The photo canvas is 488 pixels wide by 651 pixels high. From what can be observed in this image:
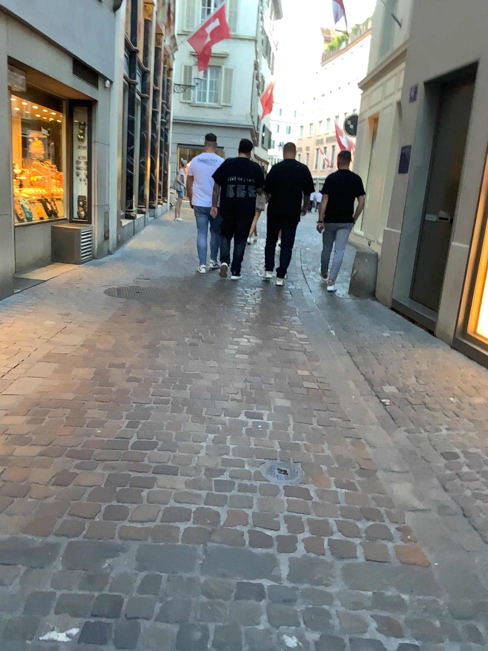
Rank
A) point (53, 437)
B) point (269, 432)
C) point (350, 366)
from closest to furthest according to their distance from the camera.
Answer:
point (53, 437), point (269, 432), point (350, 366)

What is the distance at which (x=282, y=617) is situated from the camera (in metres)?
1.62

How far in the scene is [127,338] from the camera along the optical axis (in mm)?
4285

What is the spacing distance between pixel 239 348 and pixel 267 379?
2.13 feet

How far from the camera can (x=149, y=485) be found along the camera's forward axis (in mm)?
2264

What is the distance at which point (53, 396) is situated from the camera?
10.2 ft

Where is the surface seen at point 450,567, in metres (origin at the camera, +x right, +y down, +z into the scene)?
(0.74, 0.89, 1.94)

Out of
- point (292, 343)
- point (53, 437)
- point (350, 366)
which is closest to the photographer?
point (53, 437)

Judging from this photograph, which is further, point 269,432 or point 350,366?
point 350,366

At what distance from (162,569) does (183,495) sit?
0.44 m

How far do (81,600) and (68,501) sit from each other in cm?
54

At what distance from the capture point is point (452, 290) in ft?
15.1

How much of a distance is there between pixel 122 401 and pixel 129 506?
1025 millimetres

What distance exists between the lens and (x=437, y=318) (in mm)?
4816

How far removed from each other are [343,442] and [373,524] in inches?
27.4

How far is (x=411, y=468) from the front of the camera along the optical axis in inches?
103

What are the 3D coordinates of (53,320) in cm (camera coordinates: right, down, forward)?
(-166, 2, 473)

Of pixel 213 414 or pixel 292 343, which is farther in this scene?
pixel 292 343

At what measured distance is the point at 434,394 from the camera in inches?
138

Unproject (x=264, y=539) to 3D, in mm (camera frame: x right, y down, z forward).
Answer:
(78, 811, 1989)

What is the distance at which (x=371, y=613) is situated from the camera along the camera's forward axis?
168 cm

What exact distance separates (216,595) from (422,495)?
112 centimetres
